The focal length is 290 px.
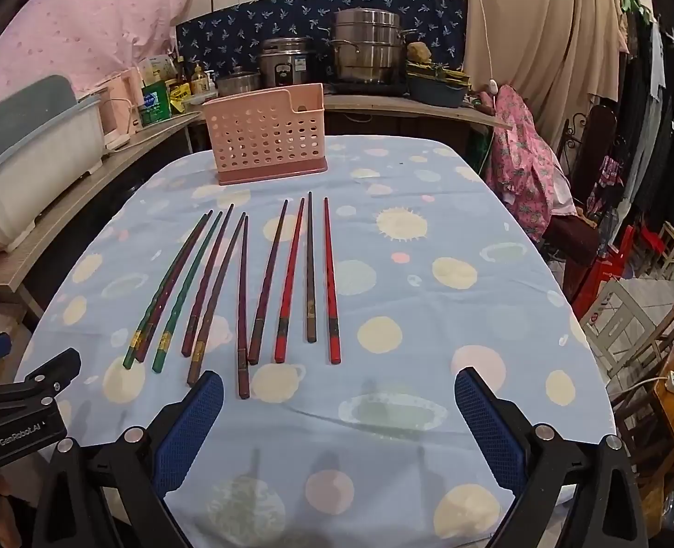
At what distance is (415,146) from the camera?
1.822 ft

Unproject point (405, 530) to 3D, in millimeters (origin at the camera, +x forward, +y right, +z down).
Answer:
(115, 41, 150)

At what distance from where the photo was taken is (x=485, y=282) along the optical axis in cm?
26.0

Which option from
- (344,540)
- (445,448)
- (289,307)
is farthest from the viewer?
(289,307)

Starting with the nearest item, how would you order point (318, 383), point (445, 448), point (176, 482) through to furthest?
point (176, 482) → point (445, 448) → point (318, 383)

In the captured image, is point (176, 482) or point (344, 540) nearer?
point (176, 482)

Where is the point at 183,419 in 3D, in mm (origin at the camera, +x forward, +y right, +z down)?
(74, -49, 45)

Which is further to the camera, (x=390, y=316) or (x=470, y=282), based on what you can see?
(x=470, y=282)

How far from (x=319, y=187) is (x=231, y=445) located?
34.6 cm

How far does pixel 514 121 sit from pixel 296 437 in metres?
1.24

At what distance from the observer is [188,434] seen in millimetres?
74

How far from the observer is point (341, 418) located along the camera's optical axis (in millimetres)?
175

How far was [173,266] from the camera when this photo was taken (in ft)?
0.97

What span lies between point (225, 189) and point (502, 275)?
16.13 inches

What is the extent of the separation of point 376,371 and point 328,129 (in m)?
0.92

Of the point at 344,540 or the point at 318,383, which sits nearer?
the point at 344,540

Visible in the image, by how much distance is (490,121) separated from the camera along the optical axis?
2.571ft

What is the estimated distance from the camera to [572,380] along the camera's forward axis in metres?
0.17

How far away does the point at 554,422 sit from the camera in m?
0.15

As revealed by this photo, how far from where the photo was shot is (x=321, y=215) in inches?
13.82

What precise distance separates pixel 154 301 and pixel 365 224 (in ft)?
0.82

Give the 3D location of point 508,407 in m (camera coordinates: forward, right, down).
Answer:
(0.074, 0.057, 0.043)

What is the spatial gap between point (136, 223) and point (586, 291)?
5.016ft
